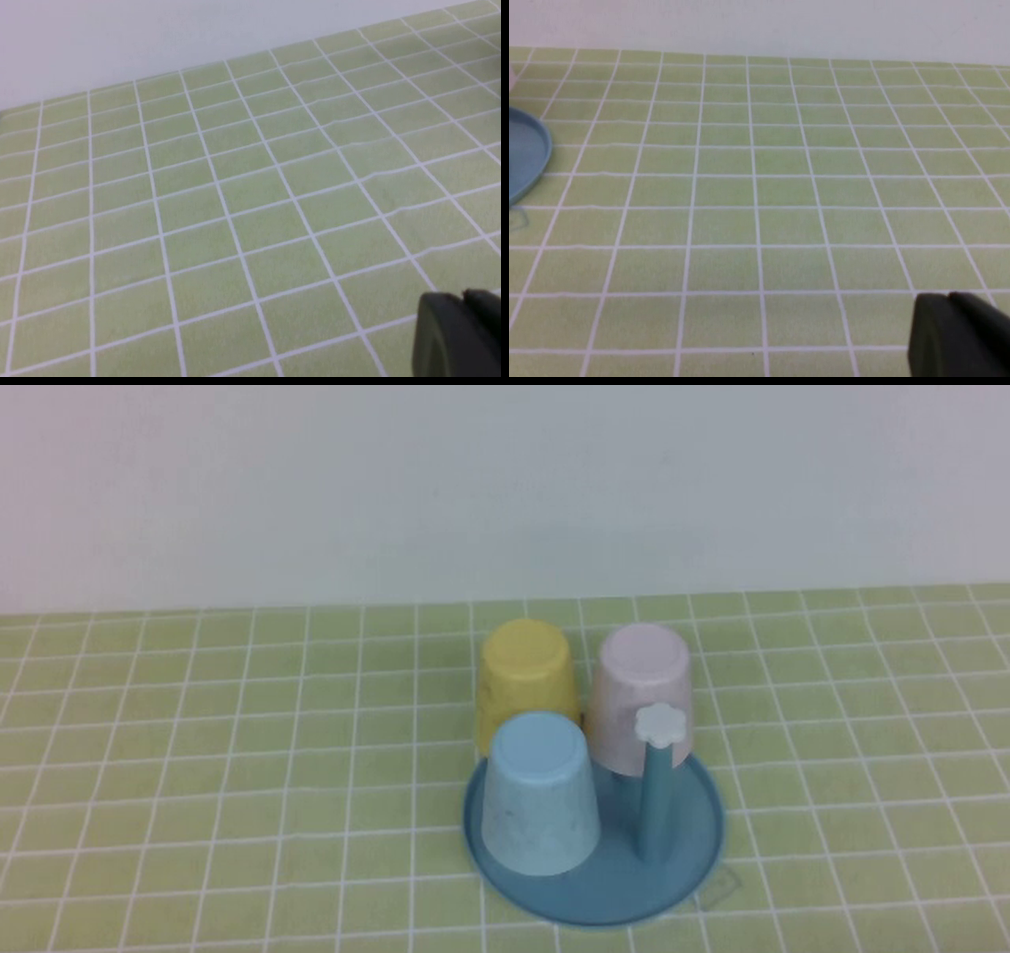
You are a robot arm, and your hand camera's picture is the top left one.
### How far is pixel (266, 308) from the table near (231, 206)?
1. 11 centimeters
2. 21 centimeters
1

### How far is pixel (447, 313) from pixel (426, 218)?
1. 14 centimeters
2. 29 centimeters
3. 3 centimeters
4. 7 centimeters
2

### How far is pixel (203, 134) from pixel (53, 49)?
1. 21 centimeters
2. 44 centimeters
3. 92 centimeters
4. 10 centimeters
1

### How far is pixel (353, 224) from pixel (79, 10)?
1. 38 centimeters
2. 27 centimeters
1

### Work out how far the table near (231, 206) is from the camera's viewpoint.
1. 399 centimeters
2. 189 centimeters
3. 42 centimeters
4. 89 centimeters
3

### What's the distance to pixel (79, 10) from the camera position?
1. 57 centimeters
2. 29 centimeters
3. 15 centimeters
1

### For this photo, is pixel (353, 224) or pixel (53, 49) closer to the camera?
1. pixel (353, 224)
2. pixel (53, 49)
1

### From the camera's point of view, is pixel (203, 134) more than 100 centimeters away?
1. No
2. Yes
1

